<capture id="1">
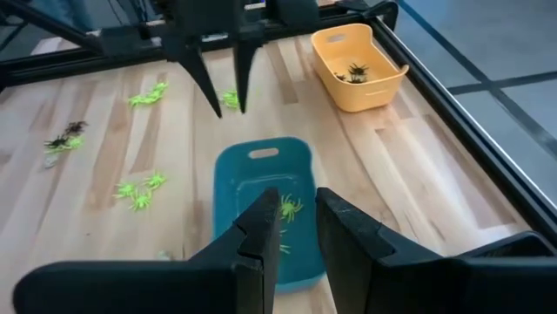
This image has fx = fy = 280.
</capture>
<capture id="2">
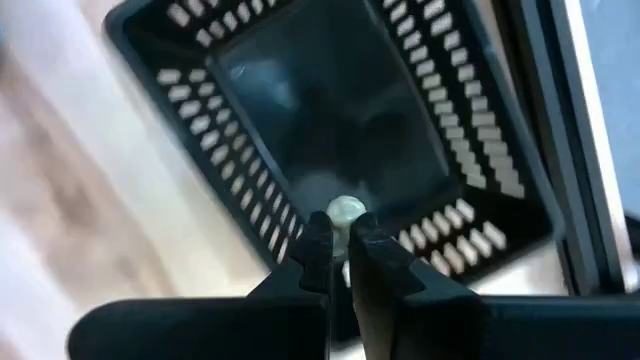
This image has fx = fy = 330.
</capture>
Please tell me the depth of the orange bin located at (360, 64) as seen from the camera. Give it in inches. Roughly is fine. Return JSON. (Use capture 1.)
{"answer_in": 19}
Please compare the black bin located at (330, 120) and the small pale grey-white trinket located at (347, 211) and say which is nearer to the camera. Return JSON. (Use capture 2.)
{"answer": "small pale grey-white trinket"}
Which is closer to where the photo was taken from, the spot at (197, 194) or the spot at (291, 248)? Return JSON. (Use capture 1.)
{"answer": "spot at (291, 248)"}
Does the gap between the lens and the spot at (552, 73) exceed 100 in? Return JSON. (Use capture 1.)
{"answer": false}
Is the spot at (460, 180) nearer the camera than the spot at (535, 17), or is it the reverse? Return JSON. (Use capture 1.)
{"answer": "spot at (460, 180)"}
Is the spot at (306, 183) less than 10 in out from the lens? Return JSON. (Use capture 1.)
{"answer": false}
